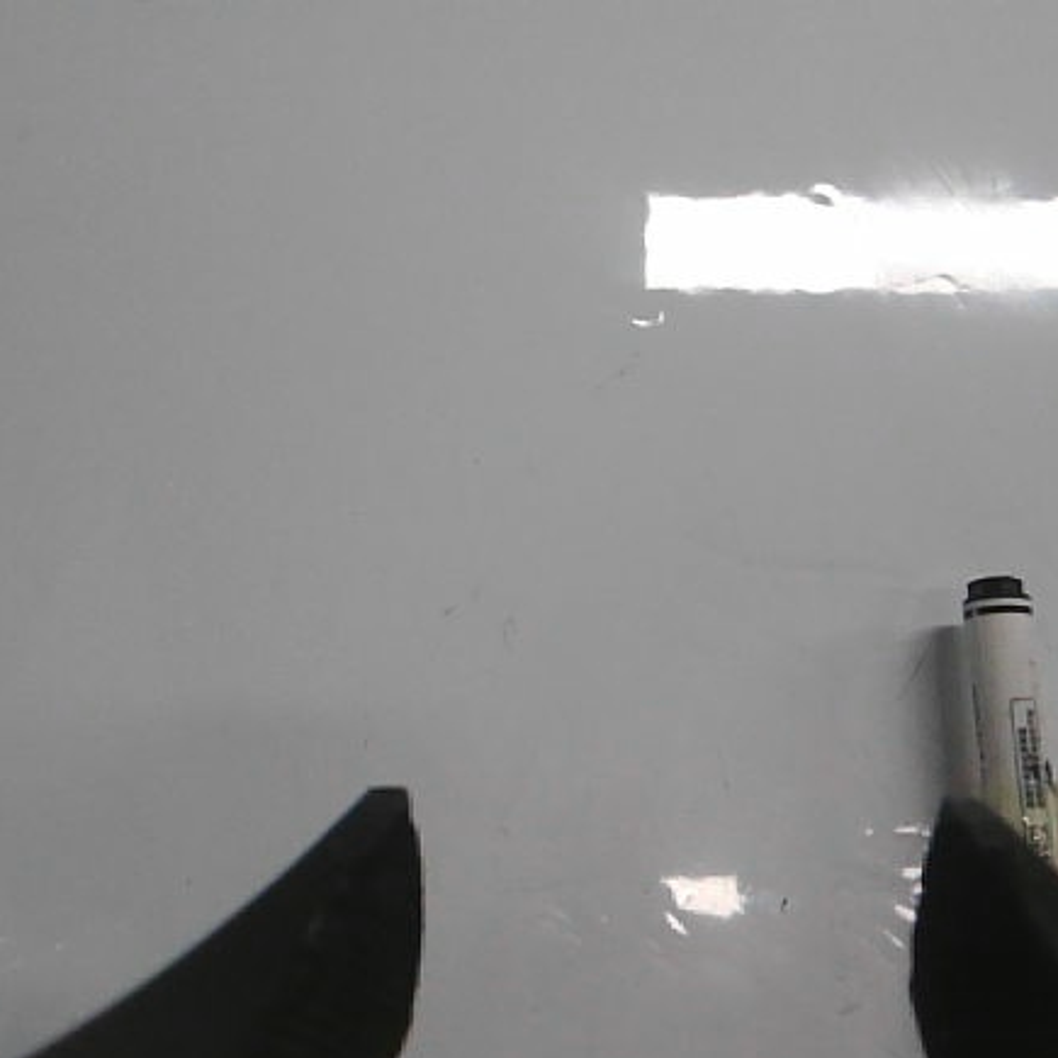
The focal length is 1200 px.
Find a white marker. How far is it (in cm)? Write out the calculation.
Location: (1000, 614)
Endpoints: (975, 728), (1040, 720)
Apparent size = √((1040 - 975)² + (728 - 720)²) = 65 px
Real size ≈ 1.5 cm
Distance = focal length × real size / apparent size = 1200 × 1.5 / 65 = 27.7 cm
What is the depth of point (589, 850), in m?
0.269
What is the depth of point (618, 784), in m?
0.272
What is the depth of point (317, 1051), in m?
0.081
